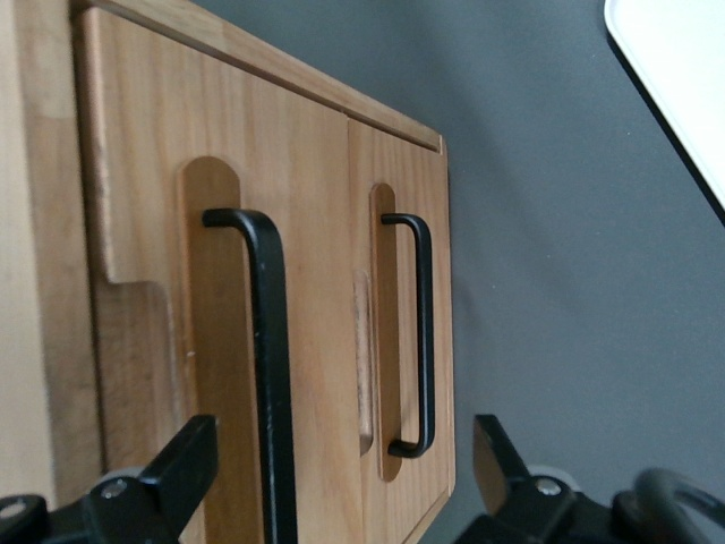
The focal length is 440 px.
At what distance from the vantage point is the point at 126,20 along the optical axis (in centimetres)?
15.1

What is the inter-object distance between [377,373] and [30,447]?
0.632ft

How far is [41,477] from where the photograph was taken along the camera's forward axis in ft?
0.431

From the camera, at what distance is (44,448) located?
13.0 cm

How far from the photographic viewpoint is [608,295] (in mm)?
342

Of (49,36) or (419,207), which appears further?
(419,207)

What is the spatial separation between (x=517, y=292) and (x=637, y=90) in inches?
7.00

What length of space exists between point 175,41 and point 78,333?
0.115 m

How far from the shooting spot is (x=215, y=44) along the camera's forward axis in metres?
0.184

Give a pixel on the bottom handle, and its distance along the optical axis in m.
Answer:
(421, 329), 0.302 m

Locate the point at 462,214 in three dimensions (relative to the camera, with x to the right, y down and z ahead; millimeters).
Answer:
(87, -53, 398)

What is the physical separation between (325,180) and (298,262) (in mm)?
52

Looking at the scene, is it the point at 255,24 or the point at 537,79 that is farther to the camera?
the point at 255,24

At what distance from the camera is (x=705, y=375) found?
12.35 inches

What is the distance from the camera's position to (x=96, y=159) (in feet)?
0.467

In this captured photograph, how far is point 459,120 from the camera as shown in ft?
1.283

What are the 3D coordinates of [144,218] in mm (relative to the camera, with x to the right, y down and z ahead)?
(-80, -19, 155)

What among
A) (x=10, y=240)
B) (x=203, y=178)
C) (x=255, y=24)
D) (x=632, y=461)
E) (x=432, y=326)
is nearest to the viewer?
(x=10, y=240)
